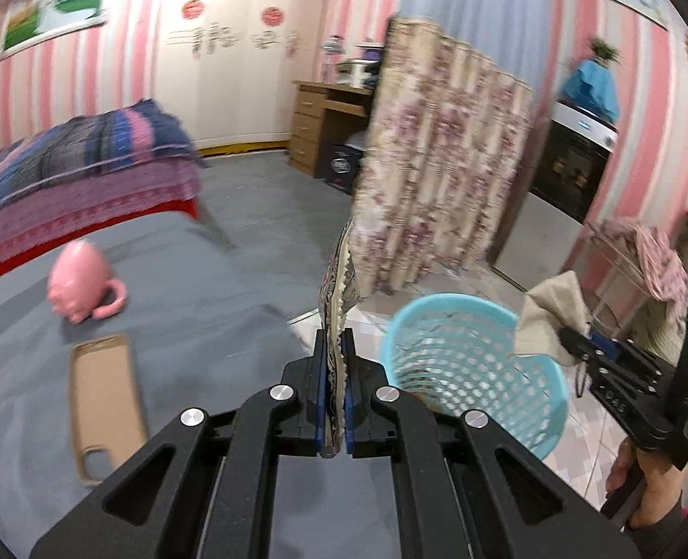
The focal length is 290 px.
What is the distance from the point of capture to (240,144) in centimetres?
235.4

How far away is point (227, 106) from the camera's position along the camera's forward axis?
2043 millimetres

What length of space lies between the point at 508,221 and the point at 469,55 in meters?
1.043

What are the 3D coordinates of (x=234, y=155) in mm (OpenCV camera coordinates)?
(-997, -1130, 2306)

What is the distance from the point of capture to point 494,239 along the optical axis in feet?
5.117

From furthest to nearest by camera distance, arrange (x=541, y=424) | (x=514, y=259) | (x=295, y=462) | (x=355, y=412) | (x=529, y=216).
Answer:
(x=514, y=259), (x=529, y=216), (x=541, y=424), (x=295, y=462), (x=355, y=412)

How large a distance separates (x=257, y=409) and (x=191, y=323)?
23.8cm

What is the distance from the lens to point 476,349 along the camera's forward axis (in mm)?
405

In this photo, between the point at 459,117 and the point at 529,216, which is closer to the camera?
the point at 459,117

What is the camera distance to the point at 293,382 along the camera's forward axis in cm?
8.1

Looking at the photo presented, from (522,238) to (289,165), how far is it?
1.877 meters

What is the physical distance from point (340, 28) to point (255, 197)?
194.8cm

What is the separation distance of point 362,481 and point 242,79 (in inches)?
109.23

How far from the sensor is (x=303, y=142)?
2.040 m

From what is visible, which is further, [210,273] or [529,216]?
[529,216]

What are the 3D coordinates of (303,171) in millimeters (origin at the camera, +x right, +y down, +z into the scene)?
(-326, -865, 2171)

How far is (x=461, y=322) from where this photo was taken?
393 millimetres

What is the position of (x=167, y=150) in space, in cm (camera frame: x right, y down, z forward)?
(-67.8, -49.2, 87.0)

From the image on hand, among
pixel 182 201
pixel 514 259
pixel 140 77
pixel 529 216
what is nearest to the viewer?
pixel 182 201

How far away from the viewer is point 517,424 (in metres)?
0.315

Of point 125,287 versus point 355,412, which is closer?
point 355,412

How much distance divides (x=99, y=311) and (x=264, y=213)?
138.8 cm

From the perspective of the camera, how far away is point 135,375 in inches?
7.91
